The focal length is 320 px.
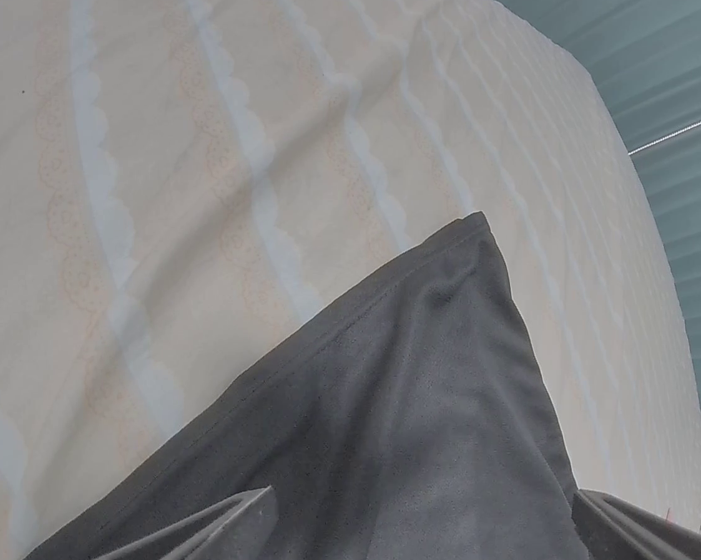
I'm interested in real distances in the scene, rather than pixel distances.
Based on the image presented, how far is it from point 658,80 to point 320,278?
1527mm

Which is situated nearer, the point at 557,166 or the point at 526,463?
the point at 526,463

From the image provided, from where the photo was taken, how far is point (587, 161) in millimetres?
466

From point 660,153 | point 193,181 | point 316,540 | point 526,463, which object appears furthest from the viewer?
point 660,153

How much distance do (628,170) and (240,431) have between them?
3.511 ft

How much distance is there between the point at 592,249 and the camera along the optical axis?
0.36m

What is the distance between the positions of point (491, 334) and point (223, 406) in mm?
162

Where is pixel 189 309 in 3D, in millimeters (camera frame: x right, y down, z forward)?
(-69, 11, 136)

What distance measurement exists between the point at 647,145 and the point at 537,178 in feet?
3.88

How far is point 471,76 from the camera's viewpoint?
327mm

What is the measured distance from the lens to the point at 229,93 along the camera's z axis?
17.6cm

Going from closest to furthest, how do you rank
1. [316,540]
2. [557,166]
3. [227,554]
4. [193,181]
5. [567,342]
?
[227,554]
[316,540]
[193,181]
[567,342]
[557,166]

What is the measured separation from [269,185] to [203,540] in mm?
153

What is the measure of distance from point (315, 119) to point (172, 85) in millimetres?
83

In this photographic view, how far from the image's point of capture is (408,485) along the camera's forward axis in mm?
147

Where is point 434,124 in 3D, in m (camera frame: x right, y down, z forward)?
(0.064, -0.131, 0.256)

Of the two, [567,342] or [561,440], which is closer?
[561,440]

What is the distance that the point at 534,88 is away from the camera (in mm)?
434

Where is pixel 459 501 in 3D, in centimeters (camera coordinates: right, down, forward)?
(6.1, 13.0, 15.6)

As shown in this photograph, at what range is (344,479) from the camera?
0.14 meters

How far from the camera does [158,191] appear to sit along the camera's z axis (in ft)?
0.47

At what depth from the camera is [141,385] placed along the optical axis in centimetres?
11.8
